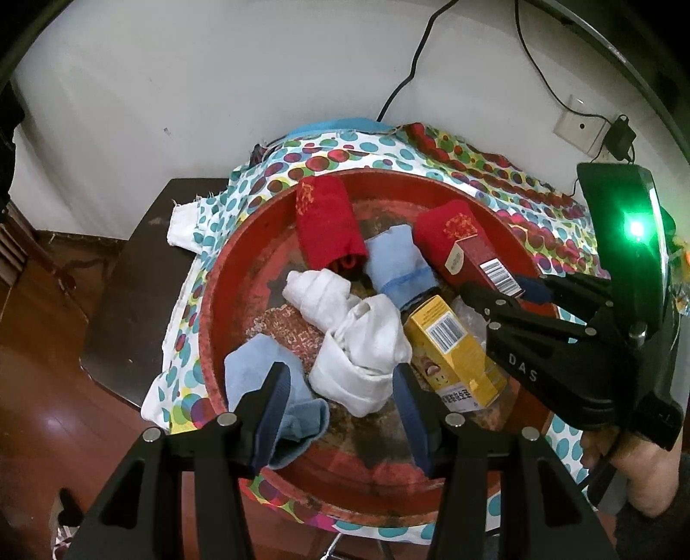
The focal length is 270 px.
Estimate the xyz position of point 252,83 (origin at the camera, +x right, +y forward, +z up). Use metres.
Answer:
(-0.148, 0.318, 0.357)

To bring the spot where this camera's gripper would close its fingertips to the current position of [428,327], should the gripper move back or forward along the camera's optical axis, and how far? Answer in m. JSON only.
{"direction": "forward", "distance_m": 0.042}

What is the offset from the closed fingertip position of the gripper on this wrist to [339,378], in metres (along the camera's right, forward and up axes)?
(0.000, 0.026, -0.015)

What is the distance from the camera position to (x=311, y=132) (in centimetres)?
32.8

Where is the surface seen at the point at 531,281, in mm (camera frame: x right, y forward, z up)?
(139, 156, 11)

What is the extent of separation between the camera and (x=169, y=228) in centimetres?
44.1

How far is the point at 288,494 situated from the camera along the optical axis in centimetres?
12.9

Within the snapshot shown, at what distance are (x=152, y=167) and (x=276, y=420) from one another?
2.381 feet

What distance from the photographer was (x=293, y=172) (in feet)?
0.940

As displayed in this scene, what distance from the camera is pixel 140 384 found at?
0.313 metres

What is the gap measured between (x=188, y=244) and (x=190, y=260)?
0.101 ft

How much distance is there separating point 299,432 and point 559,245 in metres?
0.405

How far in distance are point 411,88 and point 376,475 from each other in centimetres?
47.5

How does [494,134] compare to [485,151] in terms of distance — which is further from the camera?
[485,151]

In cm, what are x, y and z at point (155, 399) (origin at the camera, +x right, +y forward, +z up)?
(-26.7, 29.4, -15.0)

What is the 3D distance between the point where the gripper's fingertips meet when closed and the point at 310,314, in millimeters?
70

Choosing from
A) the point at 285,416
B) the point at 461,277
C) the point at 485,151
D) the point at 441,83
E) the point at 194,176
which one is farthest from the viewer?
the point at 194,176

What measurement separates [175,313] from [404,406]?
1.304 ft

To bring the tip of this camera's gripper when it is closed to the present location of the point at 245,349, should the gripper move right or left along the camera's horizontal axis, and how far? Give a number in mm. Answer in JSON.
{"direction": "left", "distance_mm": 63}

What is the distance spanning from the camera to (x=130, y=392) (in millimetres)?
304

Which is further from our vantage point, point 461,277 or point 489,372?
point 461,277

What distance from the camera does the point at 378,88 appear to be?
0.309 m

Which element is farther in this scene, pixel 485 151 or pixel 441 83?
pixel 485 151

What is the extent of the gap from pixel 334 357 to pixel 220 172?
544 millimetres

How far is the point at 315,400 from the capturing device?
0.167 m

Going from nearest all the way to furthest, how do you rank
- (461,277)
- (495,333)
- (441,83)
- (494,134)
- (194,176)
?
(495,333)
(461,277)
(441,83)
(494,134)
(194,176)

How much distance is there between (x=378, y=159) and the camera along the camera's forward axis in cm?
29.9
